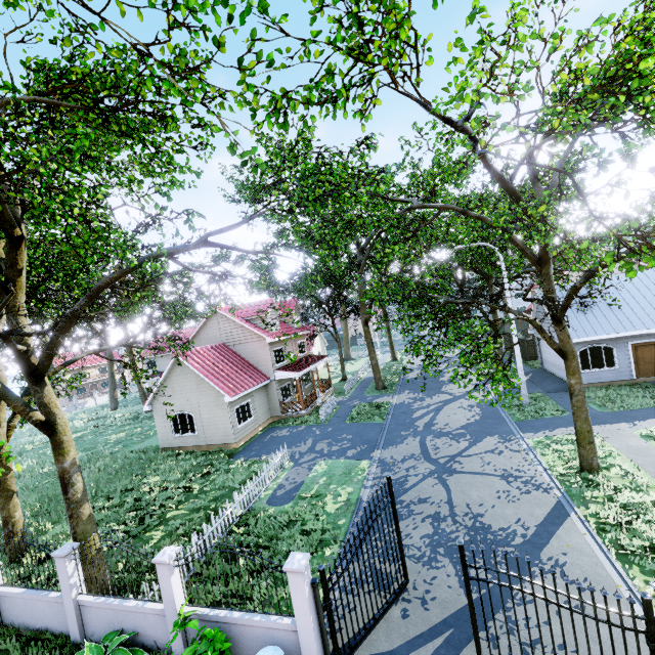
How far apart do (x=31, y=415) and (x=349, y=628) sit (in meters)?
10.2

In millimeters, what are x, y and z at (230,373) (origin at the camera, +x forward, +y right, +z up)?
(22719, -6709, -3159)

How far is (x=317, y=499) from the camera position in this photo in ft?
44.0

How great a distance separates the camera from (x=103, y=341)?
4422cm

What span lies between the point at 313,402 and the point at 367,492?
1423 cm

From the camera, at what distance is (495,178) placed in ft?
31.1

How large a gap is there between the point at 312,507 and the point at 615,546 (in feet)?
30.5

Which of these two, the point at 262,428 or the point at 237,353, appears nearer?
the point at 262,428

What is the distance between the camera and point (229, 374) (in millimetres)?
22297

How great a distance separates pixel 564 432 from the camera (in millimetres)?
15289

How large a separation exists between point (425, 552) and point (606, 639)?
4111mm

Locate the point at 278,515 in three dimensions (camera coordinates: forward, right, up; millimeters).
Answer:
(12727, -1889, -7298)

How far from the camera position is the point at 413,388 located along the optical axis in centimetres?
2853

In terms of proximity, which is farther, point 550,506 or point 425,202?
point 425,202

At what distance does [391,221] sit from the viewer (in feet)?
87.5

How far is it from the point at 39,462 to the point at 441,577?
2970 centimetres

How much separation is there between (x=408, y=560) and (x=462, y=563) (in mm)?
4489

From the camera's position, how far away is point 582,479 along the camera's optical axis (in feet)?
38.2

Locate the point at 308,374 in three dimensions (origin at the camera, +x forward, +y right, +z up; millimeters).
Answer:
(31906, -1845, -4537)

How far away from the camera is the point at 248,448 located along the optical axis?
20.2 meters

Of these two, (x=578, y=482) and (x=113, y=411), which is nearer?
(x=578, y=482)

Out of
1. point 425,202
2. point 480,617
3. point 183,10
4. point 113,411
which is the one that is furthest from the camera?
point 113,411

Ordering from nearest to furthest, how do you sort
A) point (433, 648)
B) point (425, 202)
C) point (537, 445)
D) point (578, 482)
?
point (433, 648), point (578, 482), point (537, 445), point (425, 202)
